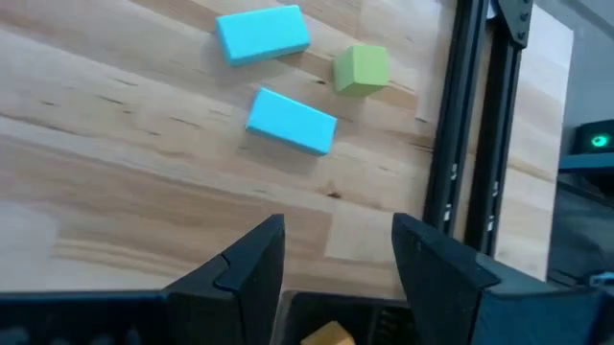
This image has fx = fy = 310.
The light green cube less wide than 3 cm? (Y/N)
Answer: N
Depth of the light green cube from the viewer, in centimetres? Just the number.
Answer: 22.9
